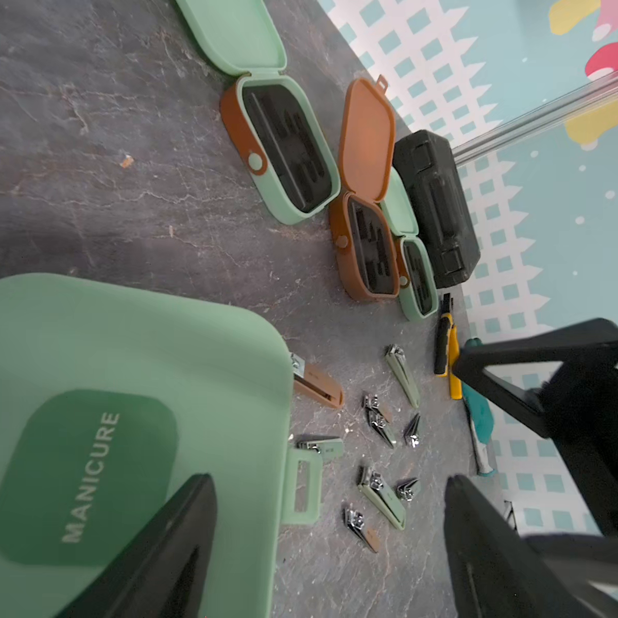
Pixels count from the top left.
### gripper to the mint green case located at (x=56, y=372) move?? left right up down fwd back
left: 8.2 centimetres, up: 2.2 centimetres, forward: 2.2 centimetres

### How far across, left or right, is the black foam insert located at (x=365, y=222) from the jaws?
right: 4.4 centimetres

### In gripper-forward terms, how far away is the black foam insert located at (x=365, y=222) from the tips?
31.6 centimetres

